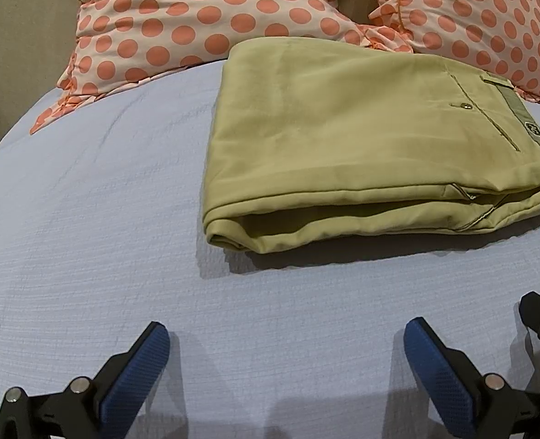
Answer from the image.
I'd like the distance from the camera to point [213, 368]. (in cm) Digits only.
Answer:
10.2
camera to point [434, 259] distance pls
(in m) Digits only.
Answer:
0.127
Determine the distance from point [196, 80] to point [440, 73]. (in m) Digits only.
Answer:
0.256
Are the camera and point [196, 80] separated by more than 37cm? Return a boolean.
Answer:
false
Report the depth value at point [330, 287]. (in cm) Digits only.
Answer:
12.2
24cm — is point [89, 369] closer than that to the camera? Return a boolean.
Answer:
true
